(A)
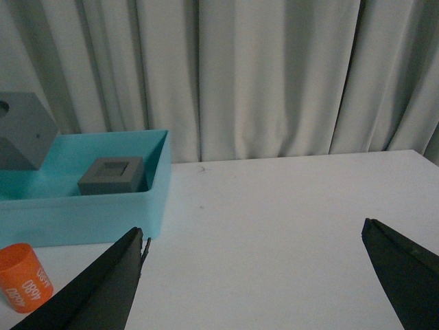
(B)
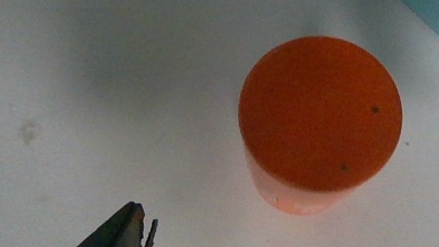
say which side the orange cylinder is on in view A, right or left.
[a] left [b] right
a
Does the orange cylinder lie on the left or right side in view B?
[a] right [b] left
a
